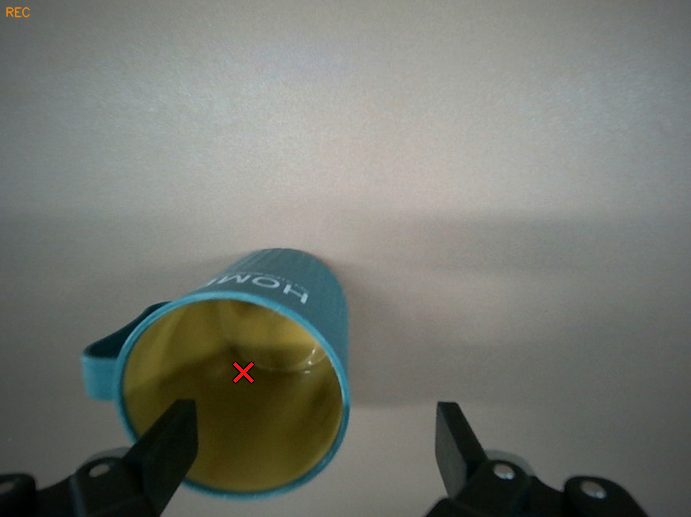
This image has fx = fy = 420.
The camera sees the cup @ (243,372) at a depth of 9 inches.
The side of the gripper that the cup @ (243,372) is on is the left.
